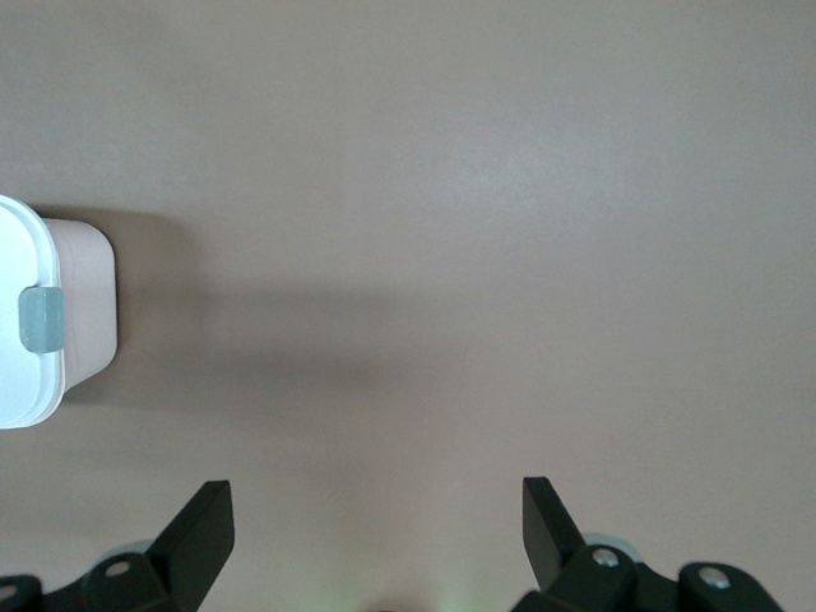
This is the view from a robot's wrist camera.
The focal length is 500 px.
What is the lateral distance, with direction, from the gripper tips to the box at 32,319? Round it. left 12 inches
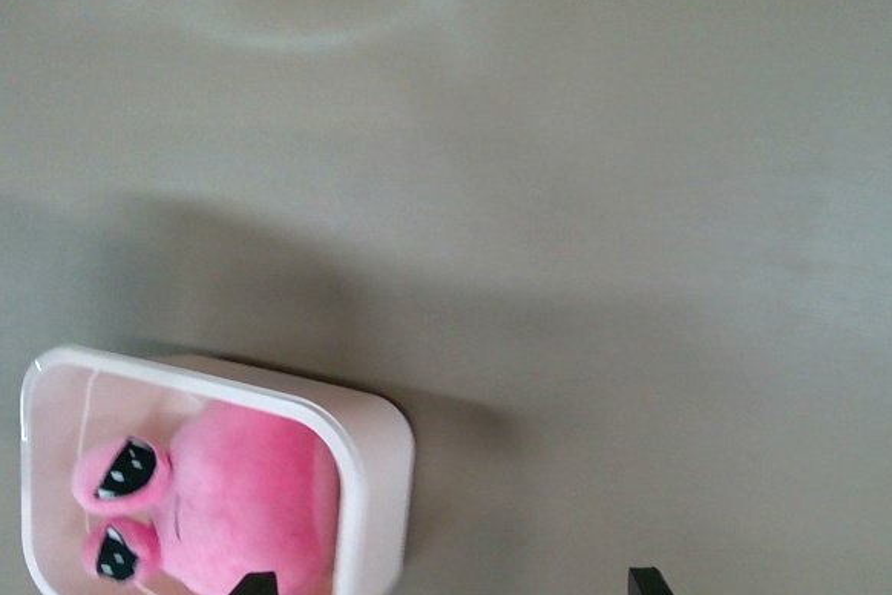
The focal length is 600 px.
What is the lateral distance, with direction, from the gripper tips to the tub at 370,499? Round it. left 3 inches
